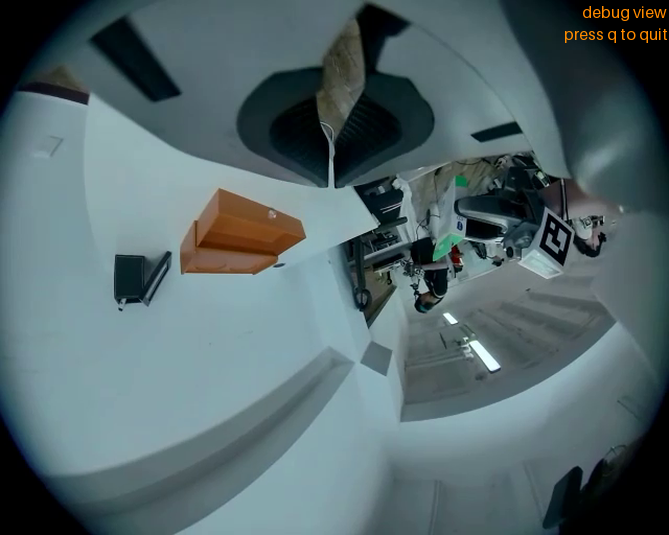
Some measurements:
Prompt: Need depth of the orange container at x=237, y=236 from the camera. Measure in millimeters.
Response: 392 millimeters

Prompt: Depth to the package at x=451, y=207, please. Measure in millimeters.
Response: 183 millimeters

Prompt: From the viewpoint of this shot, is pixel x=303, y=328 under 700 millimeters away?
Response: no

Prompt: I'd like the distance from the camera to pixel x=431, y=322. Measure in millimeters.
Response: 4799 millimeters

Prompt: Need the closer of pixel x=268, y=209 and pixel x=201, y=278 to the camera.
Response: pixel x=268, y=209

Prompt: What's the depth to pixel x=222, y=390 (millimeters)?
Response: 453 millimeters

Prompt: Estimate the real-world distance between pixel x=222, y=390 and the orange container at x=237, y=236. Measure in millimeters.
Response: 606 millimeters

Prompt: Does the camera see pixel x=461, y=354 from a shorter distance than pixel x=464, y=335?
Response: yes

